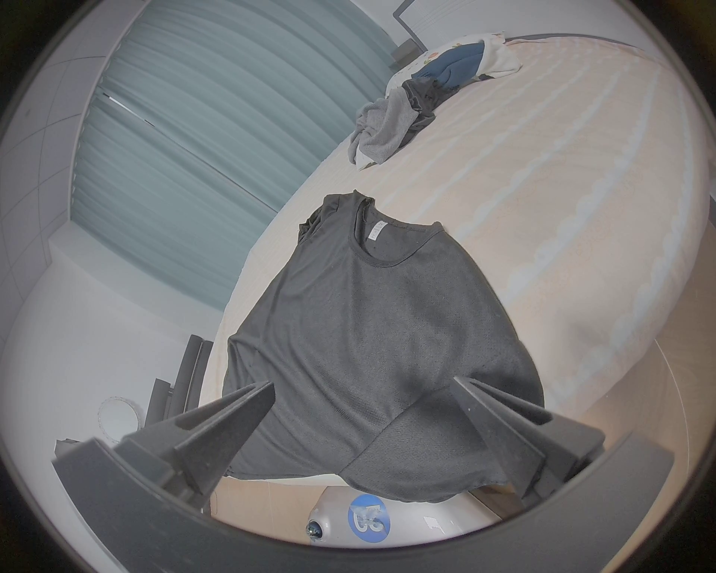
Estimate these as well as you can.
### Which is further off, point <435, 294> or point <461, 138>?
Point <461, 138>

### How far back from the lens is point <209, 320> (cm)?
About 214.4 centimeters

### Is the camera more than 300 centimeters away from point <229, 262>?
Nope

